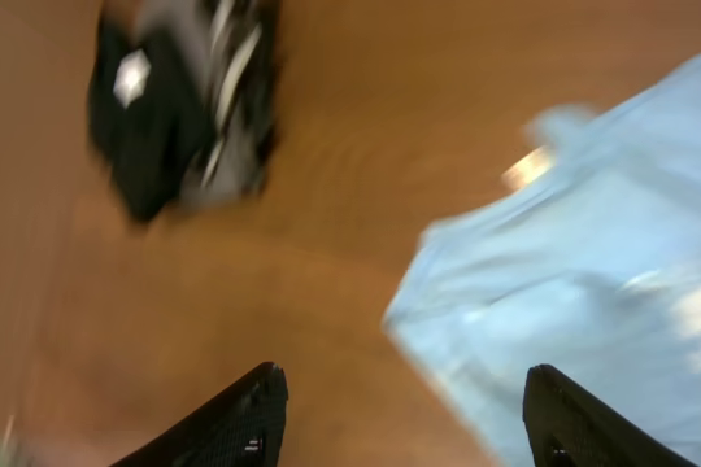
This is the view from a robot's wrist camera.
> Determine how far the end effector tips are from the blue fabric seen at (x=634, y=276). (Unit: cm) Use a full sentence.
The distance from the fingertips to the blue fabric is 28.8 cm.
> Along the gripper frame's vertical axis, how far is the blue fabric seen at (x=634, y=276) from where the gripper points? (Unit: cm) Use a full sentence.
In the gripper's frame, the vertical correction needed to align with the blue fabric seen at (x=634, y=276) is 9.4 cm down.
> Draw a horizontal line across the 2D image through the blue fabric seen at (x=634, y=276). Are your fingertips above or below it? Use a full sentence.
In the 2D image, the fingertips are below the blue fabric seen at (x=634, y=276).
